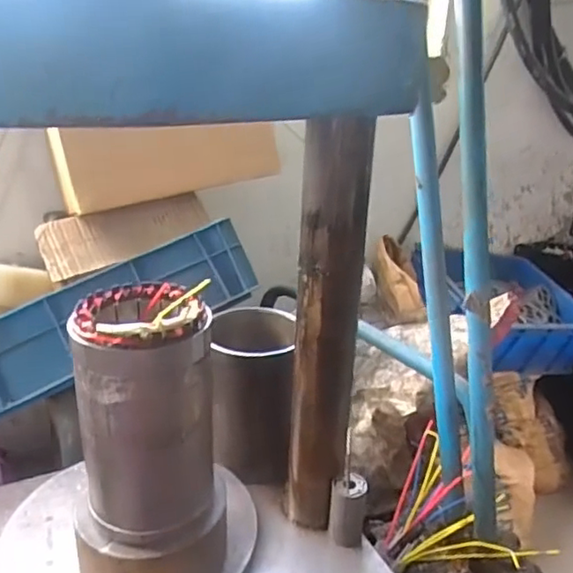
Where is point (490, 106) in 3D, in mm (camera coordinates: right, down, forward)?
(506, -447, 1482)

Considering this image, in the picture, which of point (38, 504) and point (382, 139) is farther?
point (382, 139)

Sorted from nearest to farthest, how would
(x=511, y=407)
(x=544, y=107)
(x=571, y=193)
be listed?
1. (x=511, y=407)
2. (x=544, y=107)
3. (x=571, y=193)

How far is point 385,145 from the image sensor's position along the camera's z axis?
47.49 inches

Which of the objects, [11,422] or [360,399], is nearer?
[360,399]

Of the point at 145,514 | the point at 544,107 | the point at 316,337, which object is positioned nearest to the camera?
the point at 145,514

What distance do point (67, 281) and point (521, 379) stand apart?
0.951m

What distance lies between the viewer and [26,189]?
95.1 cm

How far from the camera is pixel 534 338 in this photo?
4.142ft

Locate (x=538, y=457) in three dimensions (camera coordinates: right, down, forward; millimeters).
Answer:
(580, 393, 1378)

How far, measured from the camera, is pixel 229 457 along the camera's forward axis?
73.6 cm

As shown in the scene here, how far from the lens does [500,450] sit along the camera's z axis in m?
1.264

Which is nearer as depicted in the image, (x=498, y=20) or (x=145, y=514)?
(x=145, y=514)

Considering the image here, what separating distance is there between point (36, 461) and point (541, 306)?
113.4 cm

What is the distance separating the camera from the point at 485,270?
637 millimetres

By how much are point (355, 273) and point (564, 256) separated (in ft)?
3.927

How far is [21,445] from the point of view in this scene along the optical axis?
42.12 inches

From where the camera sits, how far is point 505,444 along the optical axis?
1.259m

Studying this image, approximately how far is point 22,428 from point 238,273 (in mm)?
577

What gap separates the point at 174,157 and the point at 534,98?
3.360 ft

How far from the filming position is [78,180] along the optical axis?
0.801m

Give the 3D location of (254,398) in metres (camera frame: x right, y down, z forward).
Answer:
(-0.039, 0.135, 0.724)

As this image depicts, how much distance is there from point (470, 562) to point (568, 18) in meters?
1.460
